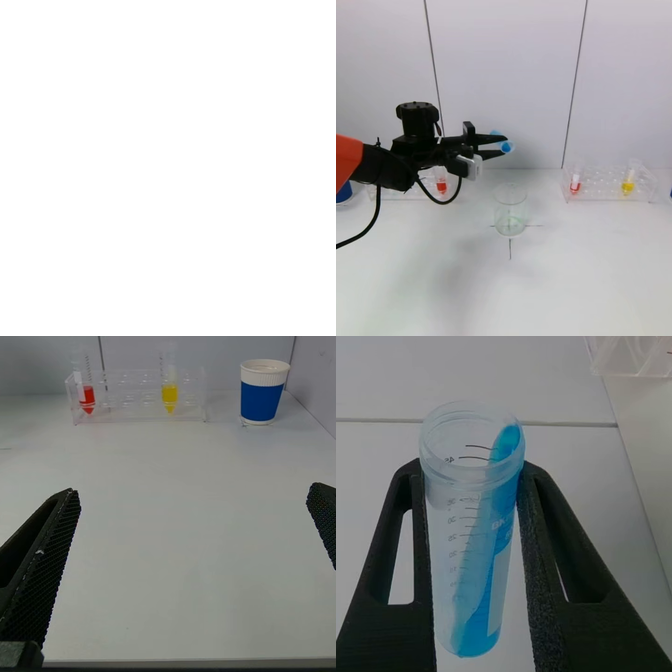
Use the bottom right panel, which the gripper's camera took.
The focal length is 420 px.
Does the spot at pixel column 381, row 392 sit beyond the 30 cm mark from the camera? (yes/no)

Yes.

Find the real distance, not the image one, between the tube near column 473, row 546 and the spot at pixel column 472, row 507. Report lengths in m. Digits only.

0.016

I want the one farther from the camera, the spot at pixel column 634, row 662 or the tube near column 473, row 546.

tube near column 473, row 546

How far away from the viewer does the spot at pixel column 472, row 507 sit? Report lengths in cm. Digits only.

12.3

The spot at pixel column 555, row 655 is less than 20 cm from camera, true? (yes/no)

Yes.

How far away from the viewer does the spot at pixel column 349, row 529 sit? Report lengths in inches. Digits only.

13.8

